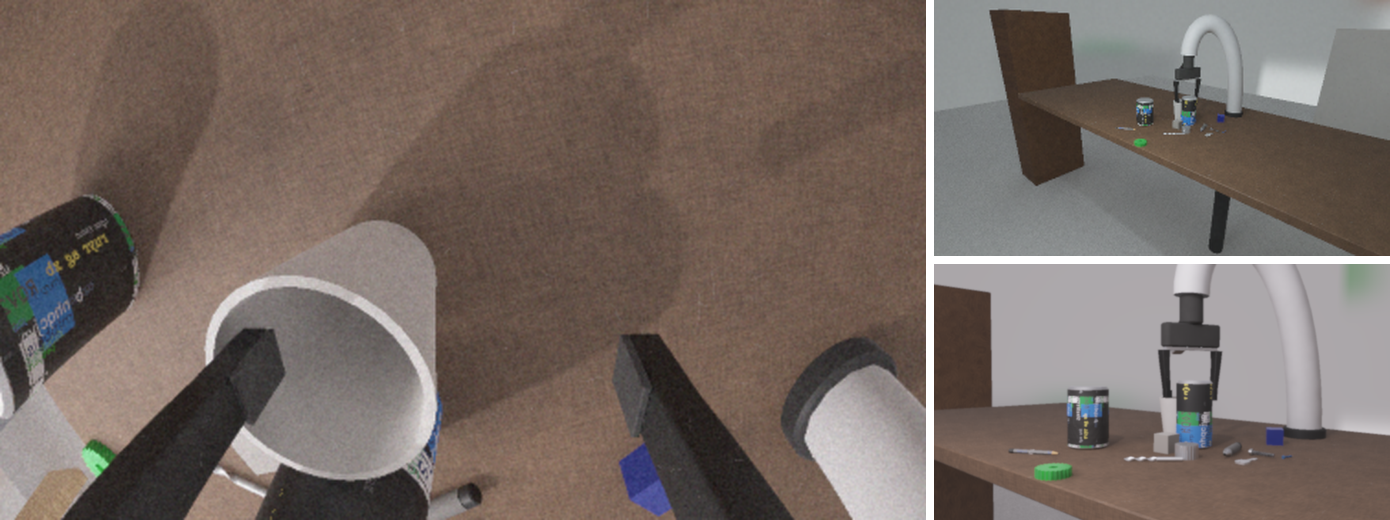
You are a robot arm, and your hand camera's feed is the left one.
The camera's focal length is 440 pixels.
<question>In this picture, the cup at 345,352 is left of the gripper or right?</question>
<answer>left</answer>
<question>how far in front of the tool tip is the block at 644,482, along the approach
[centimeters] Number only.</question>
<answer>5.2</answer>
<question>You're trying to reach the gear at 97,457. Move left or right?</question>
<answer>left</answer>
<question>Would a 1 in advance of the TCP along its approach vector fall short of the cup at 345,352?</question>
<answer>Yes.</answer>
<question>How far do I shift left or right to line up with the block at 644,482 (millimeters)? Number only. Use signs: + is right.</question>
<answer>+93</answer>
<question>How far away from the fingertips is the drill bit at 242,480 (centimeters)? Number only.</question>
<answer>23.5</answer>
